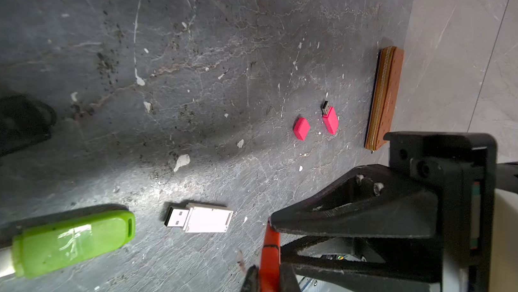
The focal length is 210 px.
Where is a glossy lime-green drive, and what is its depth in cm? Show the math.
Location: (53, 245)
Opposite edges: (68, 220), (79, 262)
Span in pixels = sqrt((79 - 68)^2 + (262 - 220)^2) = 43 px
Actual span: about 2.0 cm
Distance = focal length * actual span / span in pixels = 210 * 2.0 / 43 = 9.8 cm
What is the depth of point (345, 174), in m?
0.142
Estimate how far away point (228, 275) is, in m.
0.204
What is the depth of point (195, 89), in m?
0.137
